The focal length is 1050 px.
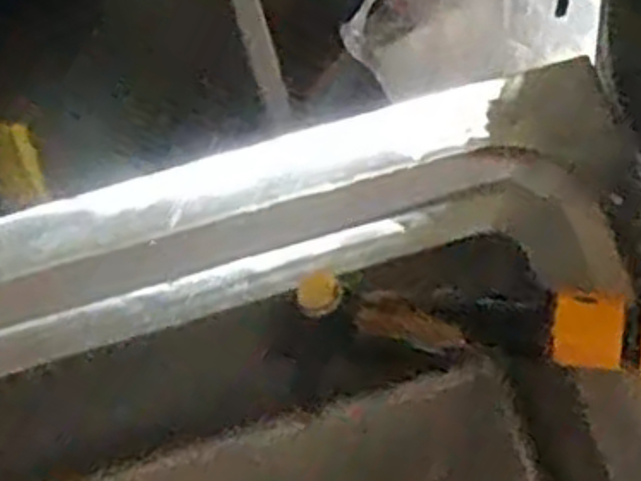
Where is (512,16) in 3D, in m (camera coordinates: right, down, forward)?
(0.184, -0.215, 1.004)

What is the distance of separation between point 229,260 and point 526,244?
14.6 cm

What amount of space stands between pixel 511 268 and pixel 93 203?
0.206 meters

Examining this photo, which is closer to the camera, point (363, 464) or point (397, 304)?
point (397, 304)

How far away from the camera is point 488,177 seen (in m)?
0.525

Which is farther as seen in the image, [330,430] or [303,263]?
[330,430]

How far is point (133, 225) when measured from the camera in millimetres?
535

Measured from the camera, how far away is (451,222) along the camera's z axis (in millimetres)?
524

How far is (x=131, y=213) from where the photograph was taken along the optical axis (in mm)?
537

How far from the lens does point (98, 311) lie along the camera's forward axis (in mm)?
520

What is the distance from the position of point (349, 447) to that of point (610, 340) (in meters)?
0.284

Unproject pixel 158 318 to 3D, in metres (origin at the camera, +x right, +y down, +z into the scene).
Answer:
(-0.078, 0.038, 0.527)

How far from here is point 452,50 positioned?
103.2cm

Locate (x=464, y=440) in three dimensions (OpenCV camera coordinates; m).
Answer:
(0.097, 0.135, 0.697)

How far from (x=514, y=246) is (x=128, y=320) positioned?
0.191 m

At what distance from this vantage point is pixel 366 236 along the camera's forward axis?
0.526m

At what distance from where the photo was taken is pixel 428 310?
0.508 metres

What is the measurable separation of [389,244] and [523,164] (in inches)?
3.10

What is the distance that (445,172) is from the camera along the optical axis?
529 millimetres

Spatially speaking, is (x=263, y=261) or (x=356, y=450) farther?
(x=356, y=450)

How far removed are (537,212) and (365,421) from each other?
241 millimetres
